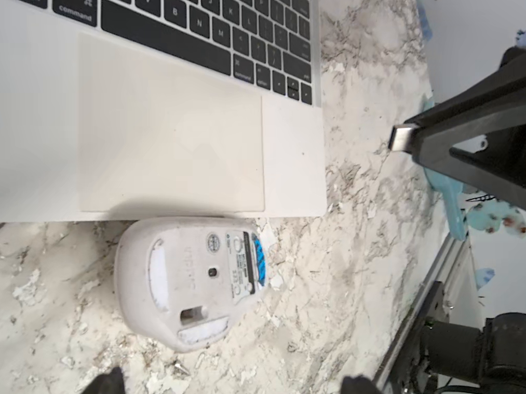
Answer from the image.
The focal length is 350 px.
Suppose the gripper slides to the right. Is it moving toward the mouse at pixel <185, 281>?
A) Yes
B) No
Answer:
B
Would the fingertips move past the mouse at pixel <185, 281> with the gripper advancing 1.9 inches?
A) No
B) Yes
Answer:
A
